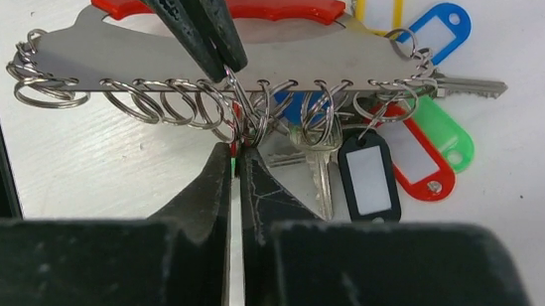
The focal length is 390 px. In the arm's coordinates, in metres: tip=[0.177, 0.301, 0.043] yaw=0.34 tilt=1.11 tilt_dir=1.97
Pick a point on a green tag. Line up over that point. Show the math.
Green tag: pixel (453, 141)
Going straight down, the gripper lands at: (245, 157)
Offset right in the picture: about 0.094 m
Offset up in the picture: about 0.006 m
Picture right, in the arm's axes = (cos(yaw), sin(yaw)) = (cos(0.34), sin(0.34)) = (0.943, 0.333)
Picture up, in the arm's axes = (-sin(yaw), cos(yaw)) = (-0.333, 0.943)
Move = offset right * picture right + offset up * picture up = 0.094 * (0.943, 0.333) + 0.006 * (-0.333, 0.943) = (0.087, 0.037) m
New position = tip + move = (0.177, 0.301) + (0.087, 0.037) = (0.264, 0.338) m
Length of the move = sqrt(0.087^2 + 0.037^2) = 0.095 m
Lined up to begin with (within 0.02 m)? 0.095 >= 0.02, so no
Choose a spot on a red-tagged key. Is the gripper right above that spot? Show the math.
Red-tagged key: pixel (424, 173)
Going straight down, the gripper lands at: (245, 157)
Offset right in the picture: about 0.081 m
Offset up in the picture: about -0.008 m
Picture right, in the arm's axes = (cos(yaw), sin(yaw)) = (cos(0.34), sin(0.34)) = (0.943, 0.333)
Picture up, in the arm's axes = (-sin(yaw), cos(yaw)) = (-0.333, 0.943)
Move = offset right * picture right + offset up * picture up = 0.081 * (0.943, 0.333) + (-0.008) * (-0.333, 0.943) = (0.079, 0.019) m
New position = tip + move = (0.177, 0.301) + (0.079, 0.019) = (0.256, 0.320) m
Length of the move = sqrt(0.079^2 + 0.019^2) = 0.081 m
Lined up (within 0.02 m)? 0.081 >= 0.02, so no
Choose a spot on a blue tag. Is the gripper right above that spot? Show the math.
Blue tag: pixel (442, 30)
Going straight down, the gripper lands at: (245, 157)
Offset right in the picture: about 0.095 m
Offset up in the picture: about 0.060 m
Picture right, in the arm's axes = (cos(yaw), sin(yaw)) = (cos(0.34), sin(0.34)) = (0.943, 0.333)
Picture up, in the arm's axes = (-sin(yaw), cos(yaw)) = (-0.333, 0.943)
Move = offset right * picture right + offset up * picture up = 0.095 * (0.943, 0.333) + 0.060 * (-0.333, 0.943) = (0.070, 0.088) m
New position = tip + move = (0.177, 0.301) + (0.070, 0.088) = (0.247, 0.389) m
Length of the move = sqrt(0.070^2 + 0.088^2) = 0.112 m
Lined up (within 0.02 m)? 0.112 >= 0.02, so no
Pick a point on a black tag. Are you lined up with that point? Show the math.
Black tag: pixel (364, 159)
Going straight down, the gripper lands at: (245, 157)
Offset right in the picture: about 0.053 m
Offset up in the picture: about -0.002 m
Picture right, in the arm's axes = (cos(yaw), sin(yaw)) = (cos(0.34), sin(0.34)) = (0.943, 0.333)
Picture up, in the arm's axes = (-sin(yaw), cos(yaw)) = (-0.333, 0.943)
Move = offset right * picture right + offset up * picture up = 0.053 * (0.943, 0.333) + (-0.002) * (-0.333, 0.943) = (0.051, 0.016) m
New position = tip + move = (0.177, 0.301) + (0.051, 0.016) = (0.228, 0.317) m
Length of the move = sqrt(0.051^2 + 0.016^2) = 0.053 m
Lined up (within 0.02 m)? 0.053 >= 0.02, so no
